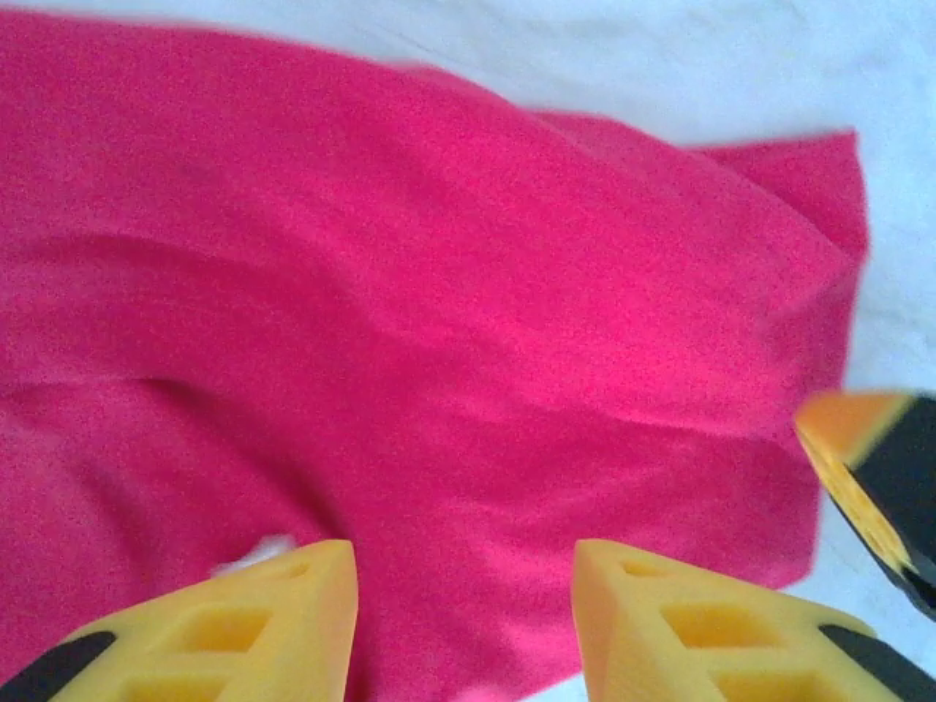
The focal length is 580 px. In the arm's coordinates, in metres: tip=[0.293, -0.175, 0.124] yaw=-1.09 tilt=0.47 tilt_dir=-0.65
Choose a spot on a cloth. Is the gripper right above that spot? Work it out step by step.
Cloth: pixel (323, 296)
Where the gripper would land: (333, 398)
Offset right in the image ≈ 0.001 m
Offset up in the image ≈ 0.031 m
Image right, in the arm's axes = (cos(yaw), sin(yaw)) = (cos(-1.09), sin(-1.09)) = (0.462, -0.887)
Image up, in the arm's axes = (-sin(yaw), cos(yaw)) = (0.887, 0.462)
Move = offset right × image right + offset up × image up = 0.001 × (0.462, -0.887) + 0.031 × (0.887, 0.462) = (0.028, 0.013) m
Goal = tip + move = (0.293, -0.175) + (0.028, 0.013) = (0.321, -0.162) m
Length of the move = √(0.028² + 0.013²) = 0.031 m
Lined up (within 0.02 m)? 0.031 ≥ 0.02, so no
